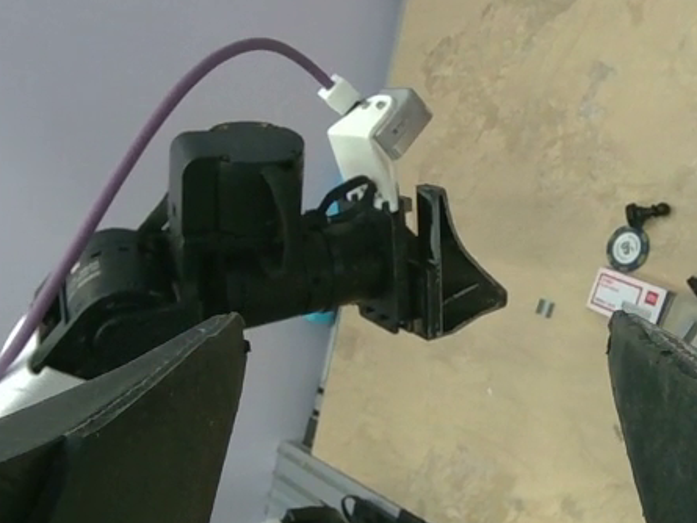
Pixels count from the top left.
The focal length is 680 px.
How far into the scene is the spot at (597, 257), counting from the camera? (Unit: centimeters) Answer: 56.7
How far into the scene is the spot at (464, 88), counting from the camera? (Unit: centimeters) Answer: 76.9
How far into the scene is the spot at (38, 420), counting from the camera? (Unit: centimeters) Answer: 9.3
How far into the scene is the spot at (75, 47), counting from the camera? (Unit: centimeters) Answer: 76.1
How far into the scene is the spot at (671, 431), counting from the camera? (Unit: centimeters) Answer: 10.9
